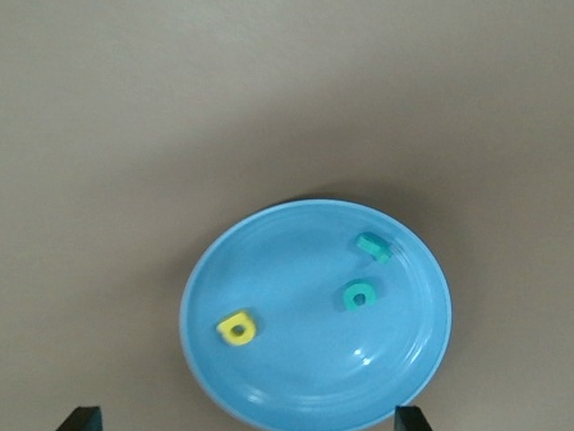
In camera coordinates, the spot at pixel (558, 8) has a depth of 32.4 centimeters.
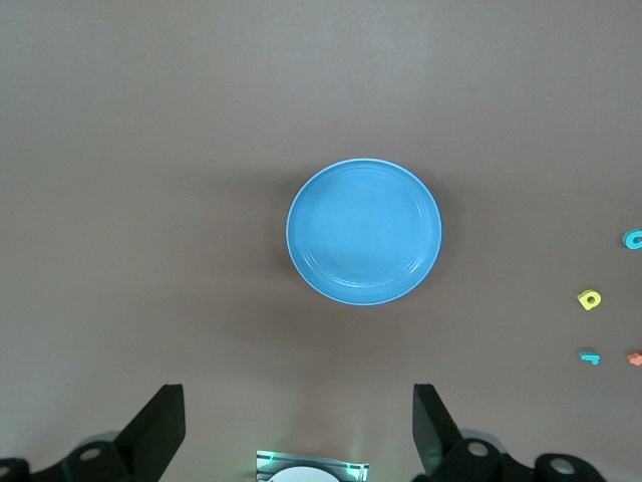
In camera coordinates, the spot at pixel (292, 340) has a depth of 58.7 centimeters.
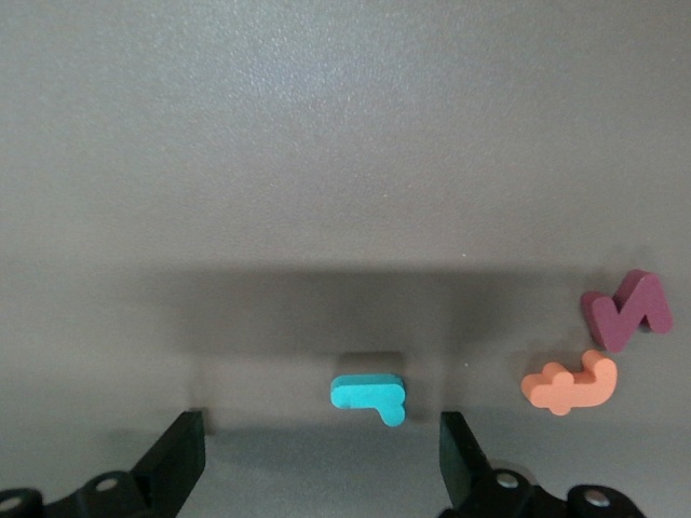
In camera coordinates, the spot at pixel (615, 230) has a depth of 14.3 centimeters.
